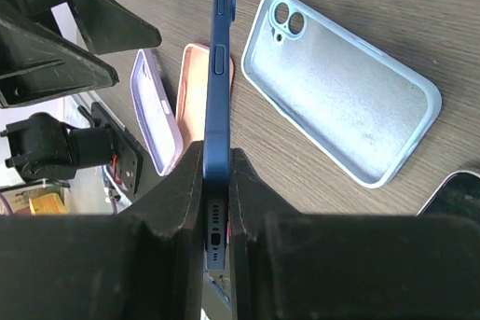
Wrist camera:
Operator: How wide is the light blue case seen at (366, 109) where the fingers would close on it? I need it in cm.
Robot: around 7.7 centimetres
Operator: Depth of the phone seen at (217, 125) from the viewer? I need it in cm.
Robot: around 11.1 centimetres
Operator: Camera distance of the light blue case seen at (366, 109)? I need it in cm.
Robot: around 23.1 centimetres
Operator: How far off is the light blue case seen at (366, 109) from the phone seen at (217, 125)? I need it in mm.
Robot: around 152 millimetres
